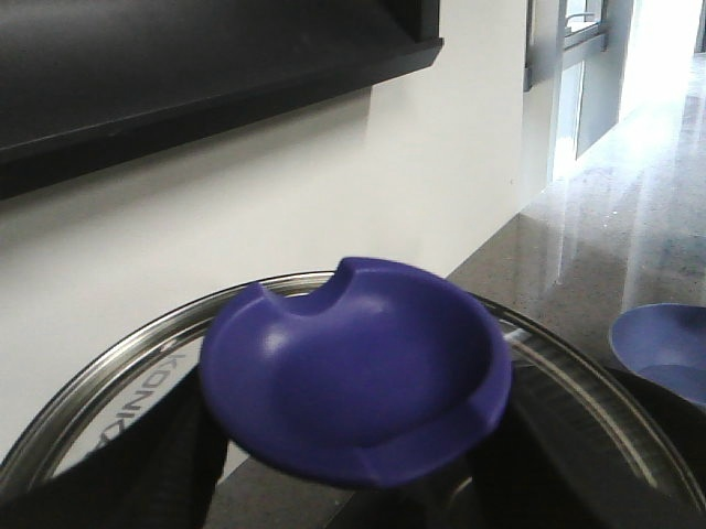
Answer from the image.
[request] What depth does the camera see pixel x=253, y=244 at?
[reply] approx. 17.1 in
[request] Of the two, pixel x=214, y=162 and pixel x=579, y=227, which one is farther back?
[reply] pixel x=579, y=227
[request] Estimate how far from the lens pixel x=137, y=120 is.
[reply] approx. 10.4 in
[request] Which has the larger depth value, pixel x=7, y=265 or pixel x=344, y=144?
[reply] pixel x=344, y=144
[request] Find out if pixel x=566, y=509 is farther than 2 in from the camera
(Y/N)
[reply] Y
